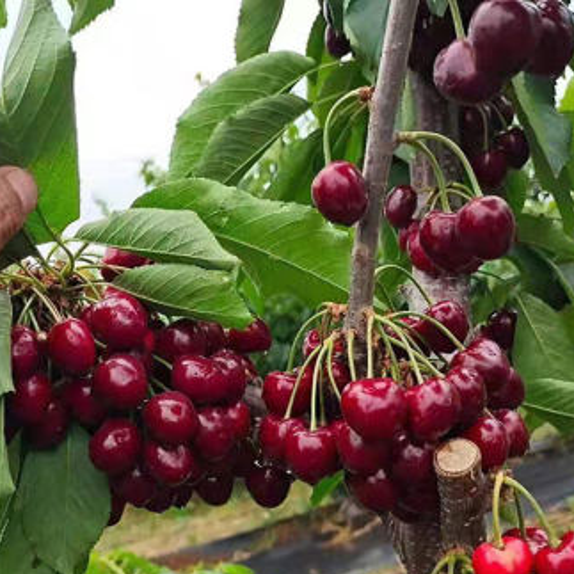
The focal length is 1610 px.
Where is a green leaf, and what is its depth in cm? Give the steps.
Position in the image: (267, 239)
Endpoints: (164, 185), (347, 281)
Apparent span = sqrt((347 - 164)^2 + (281 - 185)^2) = 207 px
True span ≈ 8.4 cm
Distance = focal length * true span / apparent span = 1610 * 8.4 / 207 = 65.3 cm
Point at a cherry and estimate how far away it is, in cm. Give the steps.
Position in the image: (462, 75)
Endpoints: (441, 50), (487, 98)
Apparent span = sqrt((487 - 441)^2 + (98 - 50)^2) = 66 px
True span ≈ 2.7 cm
Distance = focal length * true span / apparent span = 1610 * 2.7 / 66 = 65.9 cm
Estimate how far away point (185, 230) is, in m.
0.623
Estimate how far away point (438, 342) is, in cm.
66.6
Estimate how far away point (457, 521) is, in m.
0.631
